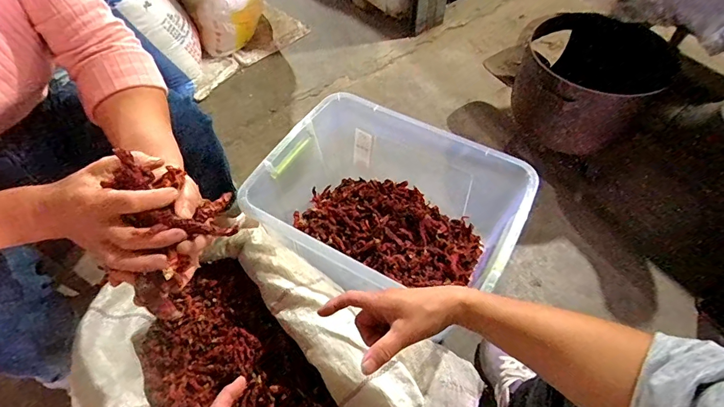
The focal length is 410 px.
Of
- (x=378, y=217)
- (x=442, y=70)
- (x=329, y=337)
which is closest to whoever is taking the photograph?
(x=329, y=337)

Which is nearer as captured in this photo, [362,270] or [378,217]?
[362,270]

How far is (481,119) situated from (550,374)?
97.5 cm

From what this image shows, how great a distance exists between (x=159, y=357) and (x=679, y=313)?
1077mm

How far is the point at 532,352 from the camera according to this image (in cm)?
39.3

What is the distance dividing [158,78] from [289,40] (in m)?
1.08

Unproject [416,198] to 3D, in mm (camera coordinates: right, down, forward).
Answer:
(130, -13, 960)

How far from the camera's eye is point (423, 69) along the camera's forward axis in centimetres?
147.6

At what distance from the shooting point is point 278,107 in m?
1.32

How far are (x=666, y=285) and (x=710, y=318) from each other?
102 mm

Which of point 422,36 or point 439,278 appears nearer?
point 439,278

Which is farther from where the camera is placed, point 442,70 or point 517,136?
point 442,70

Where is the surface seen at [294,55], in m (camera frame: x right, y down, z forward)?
(-0.248, -0.540, 1.485)

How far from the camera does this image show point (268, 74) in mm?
1434

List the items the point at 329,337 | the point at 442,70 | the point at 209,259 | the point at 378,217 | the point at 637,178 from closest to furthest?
the point at 329,337 → the point at 209,259 → the point at 378,217 → the point at 637,178 → the point at 442,70

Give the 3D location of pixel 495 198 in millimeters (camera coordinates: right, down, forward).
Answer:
(289, -12, 882)

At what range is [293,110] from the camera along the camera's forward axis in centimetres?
130.1

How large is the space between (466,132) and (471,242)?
0.48m

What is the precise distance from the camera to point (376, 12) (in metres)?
1.57

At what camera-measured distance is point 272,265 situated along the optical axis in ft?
2.43

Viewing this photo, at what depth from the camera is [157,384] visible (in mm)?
698

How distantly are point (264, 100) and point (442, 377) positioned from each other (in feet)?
3.35

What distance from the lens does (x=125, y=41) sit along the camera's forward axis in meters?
0.54
